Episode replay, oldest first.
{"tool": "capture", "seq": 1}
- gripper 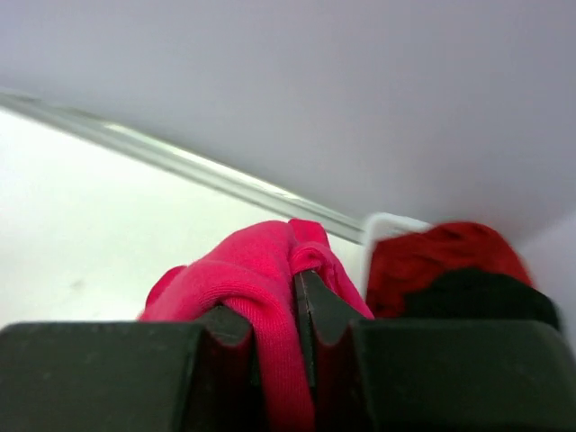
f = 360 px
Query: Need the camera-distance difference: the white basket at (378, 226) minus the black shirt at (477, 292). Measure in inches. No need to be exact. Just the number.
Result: 5
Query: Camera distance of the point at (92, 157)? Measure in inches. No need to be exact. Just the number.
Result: 27
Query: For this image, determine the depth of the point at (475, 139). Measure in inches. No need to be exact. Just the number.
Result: 18
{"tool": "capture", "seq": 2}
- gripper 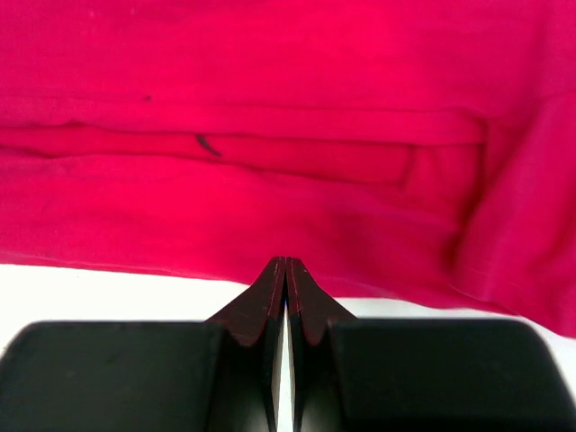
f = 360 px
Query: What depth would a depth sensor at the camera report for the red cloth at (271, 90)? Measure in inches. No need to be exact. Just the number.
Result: 8
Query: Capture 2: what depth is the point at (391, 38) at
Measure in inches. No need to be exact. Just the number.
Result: 8
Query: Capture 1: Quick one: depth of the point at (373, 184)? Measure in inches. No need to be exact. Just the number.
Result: 24
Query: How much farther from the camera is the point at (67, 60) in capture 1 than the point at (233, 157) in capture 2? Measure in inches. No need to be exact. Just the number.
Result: 14
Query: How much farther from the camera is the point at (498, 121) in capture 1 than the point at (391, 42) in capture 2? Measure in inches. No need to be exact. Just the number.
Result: 9
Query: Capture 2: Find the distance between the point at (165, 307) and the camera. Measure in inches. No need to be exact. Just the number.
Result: 10
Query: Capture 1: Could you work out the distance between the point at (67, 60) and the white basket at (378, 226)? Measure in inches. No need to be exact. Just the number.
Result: 23
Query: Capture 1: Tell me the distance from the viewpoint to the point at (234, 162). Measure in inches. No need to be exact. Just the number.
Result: 26
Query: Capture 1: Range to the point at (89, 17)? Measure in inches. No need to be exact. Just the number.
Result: 19
